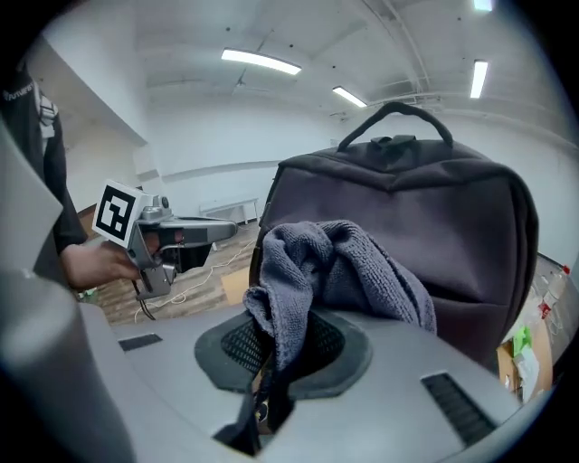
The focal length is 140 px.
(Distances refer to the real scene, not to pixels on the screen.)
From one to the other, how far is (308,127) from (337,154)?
14.638 feet

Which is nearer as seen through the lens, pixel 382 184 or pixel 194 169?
pixel 382 184

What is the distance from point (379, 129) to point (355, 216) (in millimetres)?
5230

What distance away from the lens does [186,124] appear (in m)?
1.967

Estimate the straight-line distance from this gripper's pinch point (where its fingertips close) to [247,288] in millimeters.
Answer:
401

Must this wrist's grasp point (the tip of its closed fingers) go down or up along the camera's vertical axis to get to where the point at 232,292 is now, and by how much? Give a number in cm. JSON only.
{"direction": "down", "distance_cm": 16.6}

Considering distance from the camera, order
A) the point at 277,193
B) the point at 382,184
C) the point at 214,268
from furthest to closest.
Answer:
the point at 214,268 → the point at 277,193 → the point at 382,184

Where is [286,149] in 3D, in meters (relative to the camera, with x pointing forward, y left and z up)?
(3.367, 0.009, 2.139)

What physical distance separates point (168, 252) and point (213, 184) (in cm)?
314.3

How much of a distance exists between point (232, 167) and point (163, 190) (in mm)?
1583

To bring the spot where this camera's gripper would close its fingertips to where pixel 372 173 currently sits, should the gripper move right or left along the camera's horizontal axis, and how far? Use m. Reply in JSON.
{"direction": "right", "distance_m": 0.102}

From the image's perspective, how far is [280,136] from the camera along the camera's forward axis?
3149mm

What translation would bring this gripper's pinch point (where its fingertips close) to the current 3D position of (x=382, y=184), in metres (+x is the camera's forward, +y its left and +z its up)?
(0.017, -0.108, 0.101)

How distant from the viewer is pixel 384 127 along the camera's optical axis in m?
3.079

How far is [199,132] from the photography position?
2.175 m

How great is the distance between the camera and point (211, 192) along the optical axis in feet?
9.082

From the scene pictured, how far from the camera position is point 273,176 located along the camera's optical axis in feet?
11.357

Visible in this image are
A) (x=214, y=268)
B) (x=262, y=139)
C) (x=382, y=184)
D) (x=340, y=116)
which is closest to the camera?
(x=382, y=184)

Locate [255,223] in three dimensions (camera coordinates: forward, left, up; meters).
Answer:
(3.447, 0.795, 0.144)

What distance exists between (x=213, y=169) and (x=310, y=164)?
10.520 ft

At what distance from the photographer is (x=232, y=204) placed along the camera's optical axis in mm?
2253

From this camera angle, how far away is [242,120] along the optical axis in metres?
2.541

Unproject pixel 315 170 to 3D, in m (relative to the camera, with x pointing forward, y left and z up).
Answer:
(0.159, -0.035, 0.073)

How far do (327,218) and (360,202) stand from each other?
0.129 ft

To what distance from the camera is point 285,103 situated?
2.867 metres

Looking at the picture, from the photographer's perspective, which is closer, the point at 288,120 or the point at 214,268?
the point at 214,268
